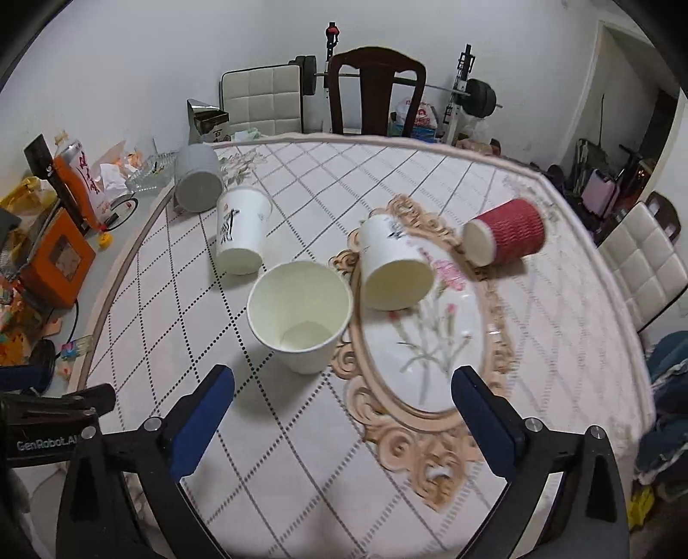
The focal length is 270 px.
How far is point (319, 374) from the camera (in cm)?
23.8
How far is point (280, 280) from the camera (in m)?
0.204
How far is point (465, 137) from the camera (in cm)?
172.4
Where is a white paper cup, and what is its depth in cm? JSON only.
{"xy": [397, 276], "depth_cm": 24.2}
